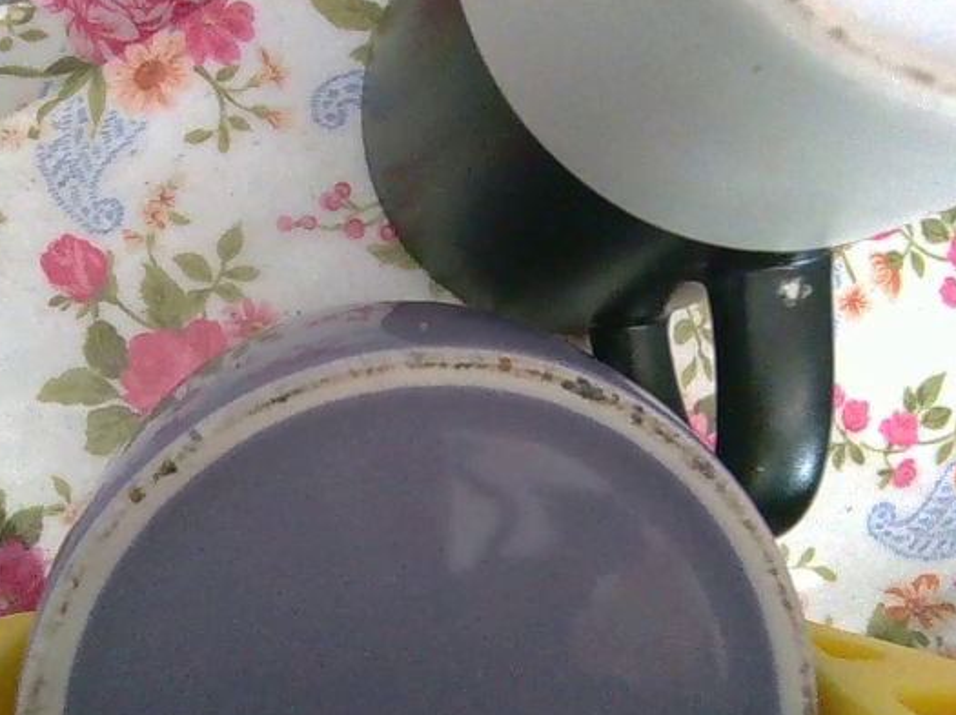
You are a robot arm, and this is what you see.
**to reach the rose-printed cloth seen at (70, 186) do the jaws go right? Return a boolean.**
False

**Estimate how much forward motion is left before the fingertips draw level with the rose-printed cloth seen at (70, 186). Give it in inches.**
About 3.0 in, forward only.

**Find how much the rose-printed cloth seen at (70, 186) is above or below the end effector axis, per the wrist camera. Give it in inches.**
That's 1.8 in up, gripper frame.

